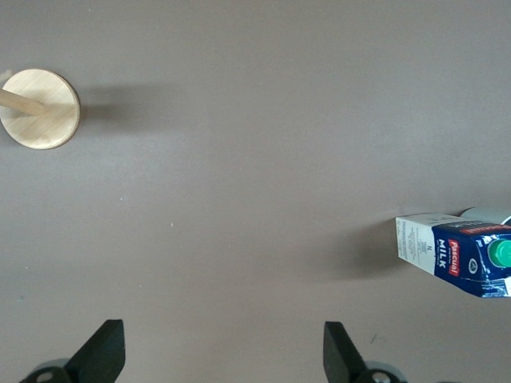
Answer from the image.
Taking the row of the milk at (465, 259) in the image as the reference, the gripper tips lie below it.
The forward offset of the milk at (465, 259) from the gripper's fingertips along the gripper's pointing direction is 24.3cm.
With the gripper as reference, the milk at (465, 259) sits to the right.
